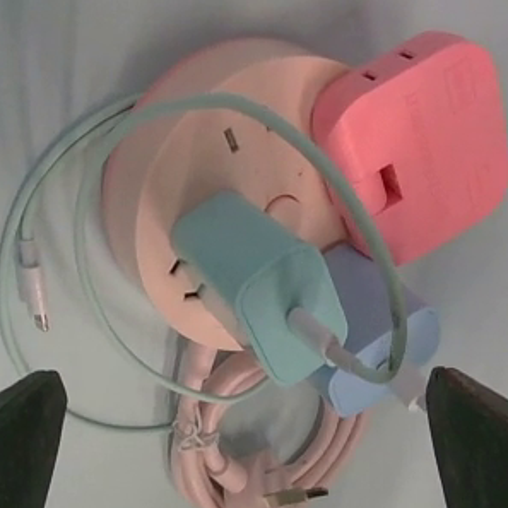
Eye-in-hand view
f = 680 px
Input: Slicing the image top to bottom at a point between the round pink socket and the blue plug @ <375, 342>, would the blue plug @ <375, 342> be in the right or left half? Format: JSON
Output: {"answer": "right"}
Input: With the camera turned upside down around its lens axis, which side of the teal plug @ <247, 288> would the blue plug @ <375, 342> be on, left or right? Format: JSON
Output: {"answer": "left"}
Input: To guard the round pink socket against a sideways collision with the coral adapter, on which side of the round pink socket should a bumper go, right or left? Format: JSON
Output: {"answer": "right"}
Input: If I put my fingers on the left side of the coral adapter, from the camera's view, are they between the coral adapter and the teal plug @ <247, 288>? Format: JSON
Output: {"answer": "yes"}
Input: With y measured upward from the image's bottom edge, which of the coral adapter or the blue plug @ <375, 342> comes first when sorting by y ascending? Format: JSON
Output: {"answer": "the blue plug"}
